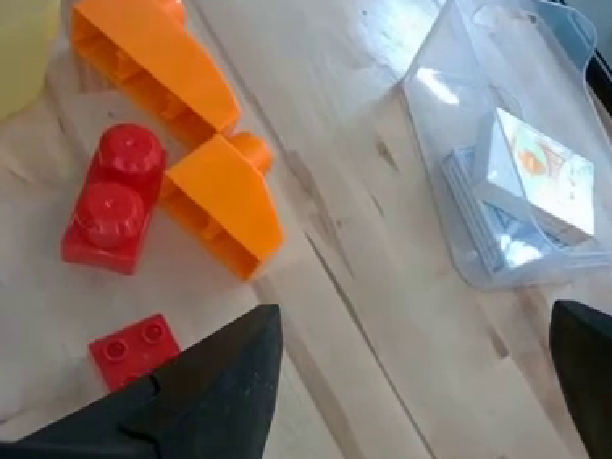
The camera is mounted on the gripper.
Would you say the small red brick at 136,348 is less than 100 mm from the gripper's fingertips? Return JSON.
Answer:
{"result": false}
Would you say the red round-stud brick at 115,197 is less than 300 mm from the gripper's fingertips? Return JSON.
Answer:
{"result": true}
